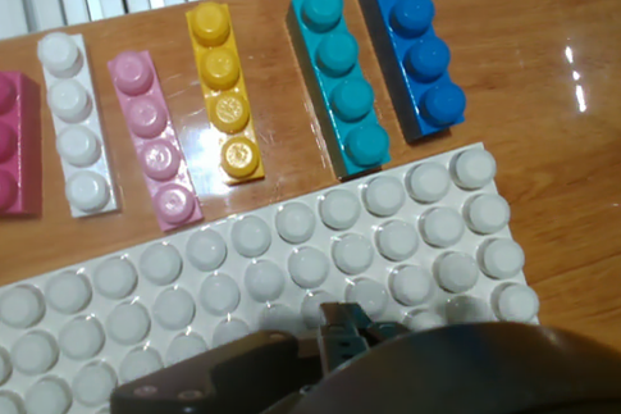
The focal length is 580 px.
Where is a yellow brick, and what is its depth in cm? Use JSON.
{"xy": [208, 21], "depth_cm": 39.5}
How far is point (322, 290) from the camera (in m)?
0.398
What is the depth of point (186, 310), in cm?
38.8
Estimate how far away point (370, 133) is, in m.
0.377
